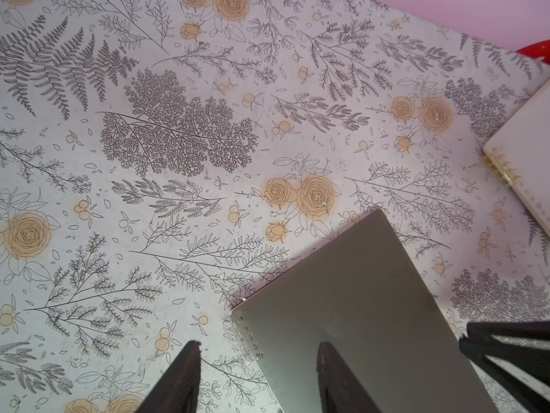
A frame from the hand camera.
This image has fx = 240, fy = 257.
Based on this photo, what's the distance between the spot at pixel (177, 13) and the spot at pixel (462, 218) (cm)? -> 38.3
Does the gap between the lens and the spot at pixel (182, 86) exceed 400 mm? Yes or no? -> No.
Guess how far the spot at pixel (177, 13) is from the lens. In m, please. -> 0.265
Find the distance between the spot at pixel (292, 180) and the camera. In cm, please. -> 25.8
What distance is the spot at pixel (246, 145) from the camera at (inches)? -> 10.1
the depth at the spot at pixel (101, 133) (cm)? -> 23.5
